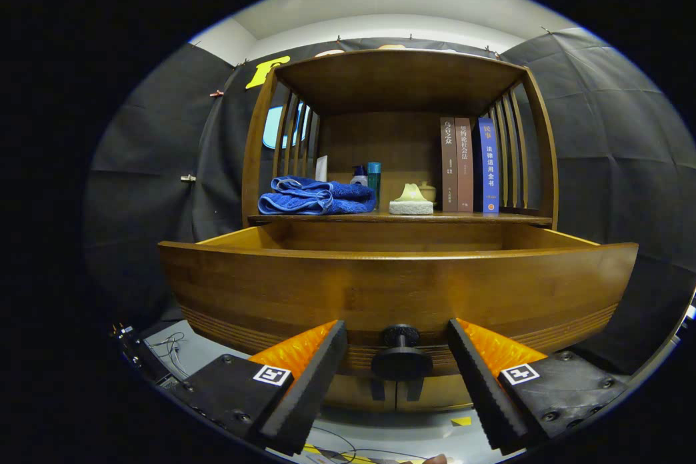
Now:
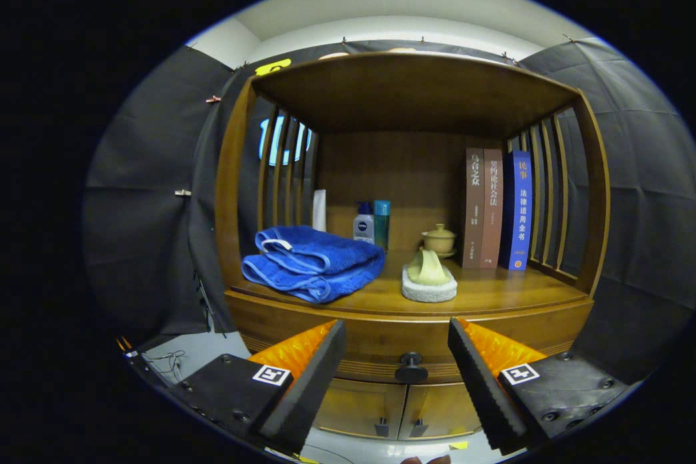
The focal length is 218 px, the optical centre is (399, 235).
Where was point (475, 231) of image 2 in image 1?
[450, 179]
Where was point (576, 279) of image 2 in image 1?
[539, 210]
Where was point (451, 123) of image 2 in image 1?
[430, 102]
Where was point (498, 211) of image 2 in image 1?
[469, 163]
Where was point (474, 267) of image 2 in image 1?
[452, 210]
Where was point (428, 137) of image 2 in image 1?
[412, 116]
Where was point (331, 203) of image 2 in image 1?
[331, 170]
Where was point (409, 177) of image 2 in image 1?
[397, 147]
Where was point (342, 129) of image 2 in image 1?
[340, 110]
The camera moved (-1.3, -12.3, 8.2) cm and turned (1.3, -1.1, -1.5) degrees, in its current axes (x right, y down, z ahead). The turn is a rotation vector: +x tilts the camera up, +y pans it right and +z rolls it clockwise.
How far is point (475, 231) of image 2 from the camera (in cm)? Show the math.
Match in image 1: (450, 179)
Lens distortion: too large to triangulate
Depth: about 40.0 cm
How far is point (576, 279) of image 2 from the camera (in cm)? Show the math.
Match in image 1: (539, 210)
Lens distortion: too large to triangulate
Depth: about 25.9 cm
